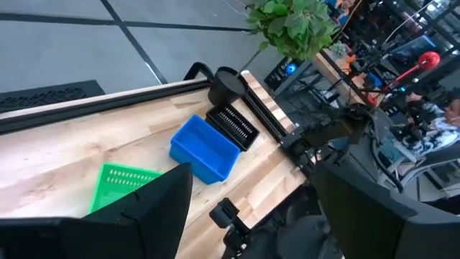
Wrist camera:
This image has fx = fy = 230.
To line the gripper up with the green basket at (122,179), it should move 221 mm to the left and 181 mm down.
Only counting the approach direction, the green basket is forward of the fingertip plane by 288 mm.
